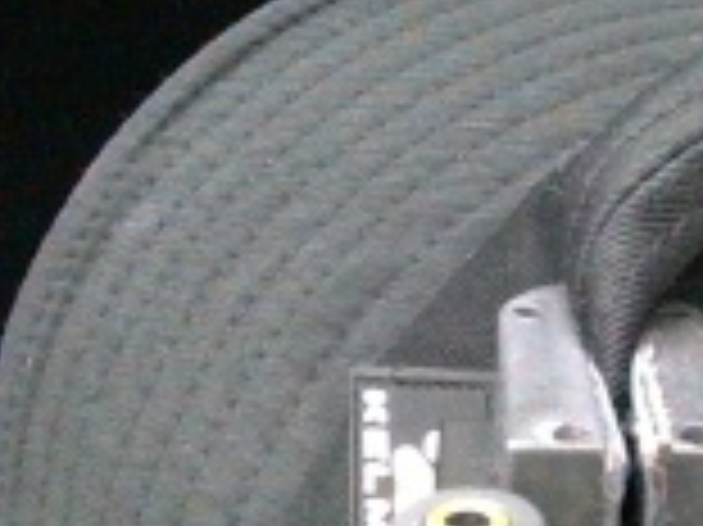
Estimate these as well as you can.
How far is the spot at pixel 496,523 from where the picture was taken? 7.0 cm.
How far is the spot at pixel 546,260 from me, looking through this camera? Maybe 12.6 cm.
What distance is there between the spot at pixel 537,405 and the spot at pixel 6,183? It comes to 109.6 cm.
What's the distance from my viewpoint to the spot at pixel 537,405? That's 8.2 cm.
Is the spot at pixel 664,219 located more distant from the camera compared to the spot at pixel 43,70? No
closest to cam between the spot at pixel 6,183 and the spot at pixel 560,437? The spot at pixel 560,437 is closer to the camera.
